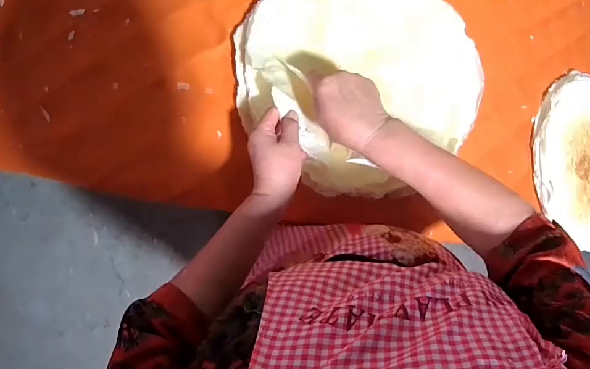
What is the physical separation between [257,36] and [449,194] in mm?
329

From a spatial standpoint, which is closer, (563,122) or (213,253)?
(213,253)

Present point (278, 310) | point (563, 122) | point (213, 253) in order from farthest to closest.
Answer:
1. point (563, 122)
2. point (213, 253)
3. point (278, 310)

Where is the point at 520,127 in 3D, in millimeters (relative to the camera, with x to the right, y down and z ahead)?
(438, -106, 639)

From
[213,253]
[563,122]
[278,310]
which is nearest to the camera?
[278,310]

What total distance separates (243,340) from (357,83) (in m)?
0.304

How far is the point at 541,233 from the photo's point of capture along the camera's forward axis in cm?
32.2

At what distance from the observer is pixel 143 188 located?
52.8cm

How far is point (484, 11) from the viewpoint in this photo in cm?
62.5

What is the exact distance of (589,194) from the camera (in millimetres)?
673

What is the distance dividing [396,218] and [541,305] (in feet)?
1.224

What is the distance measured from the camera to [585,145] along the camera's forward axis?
656 millimetres

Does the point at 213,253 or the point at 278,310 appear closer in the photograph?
the point at 278,310

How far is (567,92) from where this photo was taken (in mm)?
636

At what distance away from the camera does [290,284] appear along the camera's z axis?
328mm

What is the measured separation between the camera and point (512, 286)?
31.4cm

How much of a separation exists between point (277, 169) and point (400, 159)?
0.456ft

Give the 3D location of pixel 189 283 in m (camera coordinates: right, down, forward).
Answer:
(-0.115, 0.108, 0.392)

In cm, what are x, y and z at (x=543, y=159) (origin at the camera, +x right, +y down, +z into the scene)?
(48.7, -4.3, 62.9)

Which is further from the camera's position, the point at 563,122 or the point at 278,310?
the point at 563,122

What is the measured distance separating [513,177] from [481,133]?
109 mm

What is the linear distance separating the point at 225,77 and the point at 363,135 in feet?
0.807

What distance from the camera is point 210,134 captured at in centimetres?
53.8
